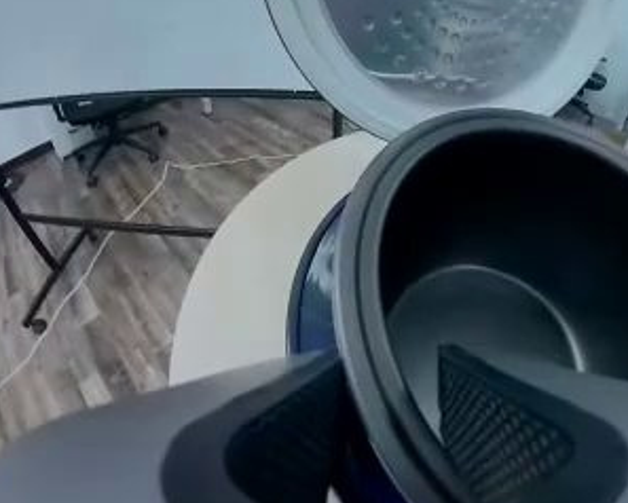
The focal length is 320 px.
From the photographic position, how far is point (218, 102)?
2460 mm

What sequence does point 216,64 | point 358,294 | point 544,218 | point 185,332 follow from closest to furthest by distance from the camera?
1. point 358,294
2. point 544,218
3. point 185,332
4. point 216,64

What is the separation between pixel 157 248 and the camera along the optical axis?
1.454 meters

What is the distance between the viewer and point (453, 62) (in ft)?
0.565

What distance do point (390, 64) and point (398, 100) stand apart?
0.083 feet

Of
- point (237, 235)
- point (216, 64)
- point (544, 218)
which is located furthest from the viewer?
point (216, 64)

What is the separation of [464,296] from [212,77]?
2.101 ft

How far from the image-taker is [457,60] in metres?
0.171

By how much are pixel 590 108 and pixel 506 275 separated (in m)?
3.956

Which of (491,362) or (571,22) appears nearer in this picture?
(491,362)

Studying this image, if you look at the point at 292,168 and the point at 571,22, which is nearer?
the point at 571,22

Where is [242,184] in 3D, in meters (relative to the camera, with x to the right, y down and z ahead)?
(-0.399, -0.354, 1.733)

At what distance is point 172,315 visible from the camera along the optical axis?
1.231 meters

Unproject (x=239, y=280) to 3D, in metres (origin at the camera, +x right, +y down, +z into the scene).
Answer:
(-0.095, 0.037, 0.419)

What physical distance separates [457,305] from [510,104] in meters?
0.163

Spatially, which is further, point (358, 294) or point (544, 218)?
point (544, 218)

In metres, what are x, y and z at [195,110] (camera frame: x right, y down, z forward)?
(-0.974, -1.070, 2.365)

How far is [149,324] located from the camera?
120.9 cm

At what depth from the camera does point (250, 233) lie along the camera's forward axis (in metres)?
0.473

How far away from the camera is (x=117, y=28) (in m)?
0.518

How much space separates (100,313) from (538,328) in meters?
1.492

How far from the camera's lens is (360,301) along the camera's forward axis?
10.1 cm

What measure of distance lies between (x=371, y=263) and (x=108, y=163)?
91.93 inches
